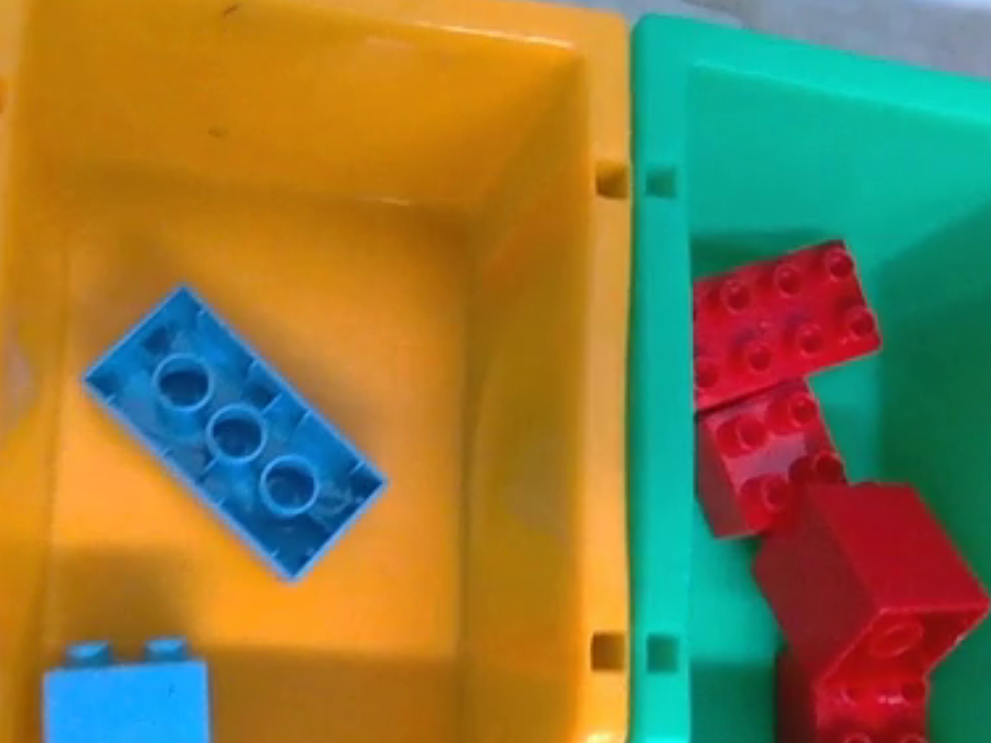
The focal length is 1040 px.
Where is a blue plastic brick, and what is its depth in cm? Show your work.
Position in the image: (180, 380)
Edges: (130, 331), (342, 534)
Apparent span = √((342 − 130)² + (534 − 331)²) = 294 px
Real span ≈ 6.5 cm
Depth = focal length × real span ÷ apparent span = 1040 × 6.5 ÷ 294 = 23.0 cm
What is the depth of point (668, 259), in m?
0.197
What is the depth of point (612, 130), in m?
0.198
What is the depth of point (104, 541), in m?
0.243
